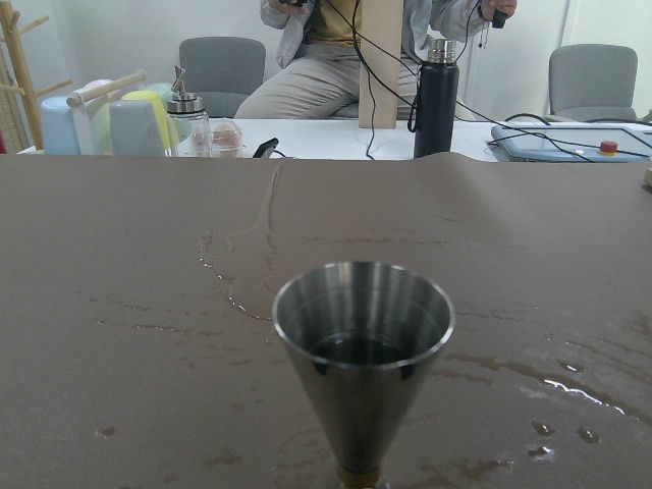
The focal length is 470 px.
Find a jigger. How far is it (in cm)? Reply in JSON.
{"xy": [363, 326], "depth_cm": 14.7}
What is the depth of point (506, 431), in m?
0.23
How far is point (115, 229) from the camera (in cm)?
43.4
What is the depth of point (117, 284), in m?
0.35
